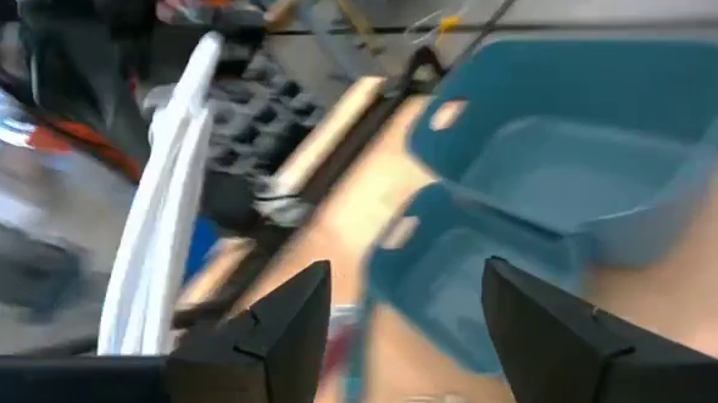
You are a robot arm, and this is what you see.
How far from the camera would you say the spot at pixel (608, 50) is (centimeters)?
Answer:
37.5
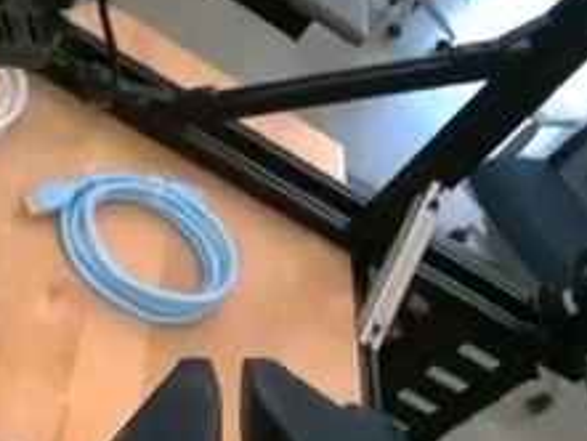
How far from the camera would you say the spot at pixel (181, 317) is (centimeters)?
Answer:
60.5
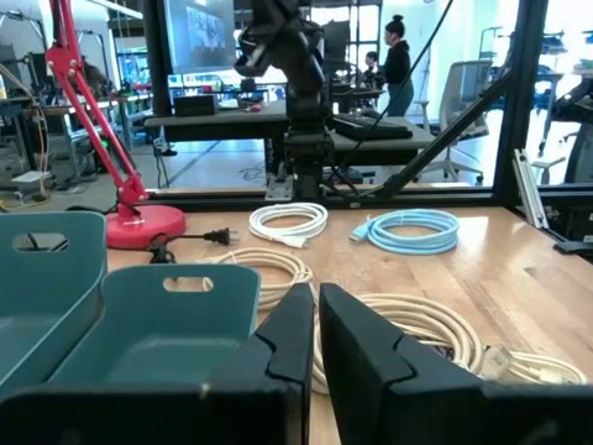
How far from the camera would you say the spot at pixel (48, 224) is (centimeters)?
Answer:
39.1
